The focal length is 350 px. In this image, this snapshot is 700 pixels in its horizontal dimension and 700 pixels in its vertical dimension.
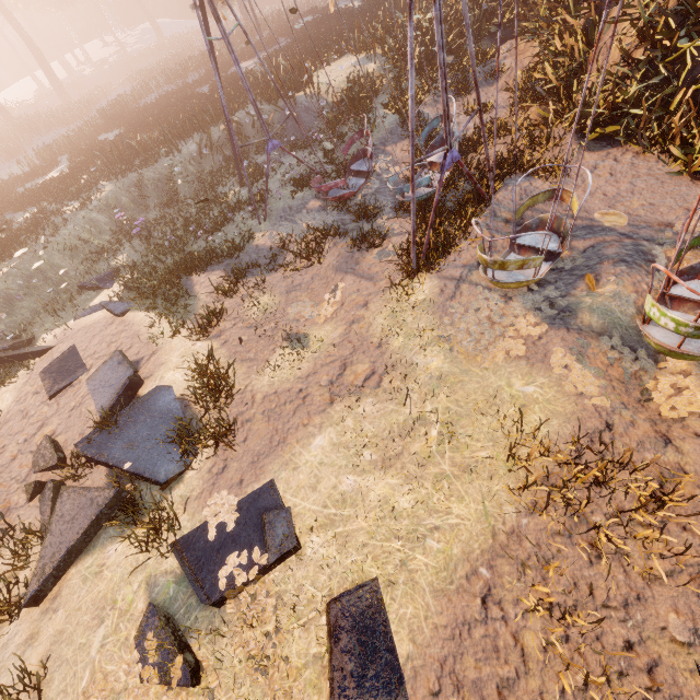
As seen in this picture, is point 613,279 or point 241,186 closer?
point 613,279

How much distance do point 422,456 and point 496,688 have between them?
234 cm

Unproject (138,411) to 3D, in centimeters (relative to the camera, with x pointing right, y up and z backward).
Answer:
(-419, -122, -692)

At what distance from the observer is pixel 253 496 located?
17.2 feet

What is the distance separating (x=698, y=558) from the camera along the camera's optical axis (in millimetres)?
3428

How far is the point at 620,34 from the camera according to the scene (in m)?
8.07

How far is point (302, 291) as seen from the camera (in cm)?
862

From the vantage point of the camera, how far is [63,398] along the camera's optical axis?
820cm

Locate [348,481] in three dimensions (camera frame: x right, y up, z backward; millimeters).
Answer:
(-23, -1862, -4945)

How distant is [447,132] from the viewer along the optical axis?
6.16 m

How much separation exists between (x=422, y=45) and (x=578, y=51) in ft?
28.7

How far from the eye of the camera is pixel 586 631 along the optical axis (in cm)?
334

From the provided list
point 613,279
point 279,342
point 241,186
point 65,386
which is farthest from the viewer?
point 241,186

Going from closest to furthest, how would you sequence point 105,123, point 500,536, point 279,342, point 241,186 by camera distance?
point 500,536
point 279,342
point 241,186
point 105,123

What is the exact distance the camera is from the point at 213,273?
32.2 ft

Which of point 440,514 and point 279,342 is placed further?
point 279,342

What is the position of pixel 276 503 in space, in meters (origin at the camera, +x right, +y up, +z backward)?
(-1.06, -2.20, -5.01)

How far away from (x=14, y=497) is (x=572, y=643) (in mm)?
9119

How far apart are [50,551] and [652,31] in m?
14.8

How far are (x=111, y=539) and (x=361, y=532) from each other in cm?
407

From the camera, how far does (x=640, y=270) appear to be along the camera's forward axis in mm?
5824

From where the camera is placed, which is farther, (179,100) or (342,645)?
(179,100)

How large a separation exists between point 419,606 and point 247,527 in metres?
2.46
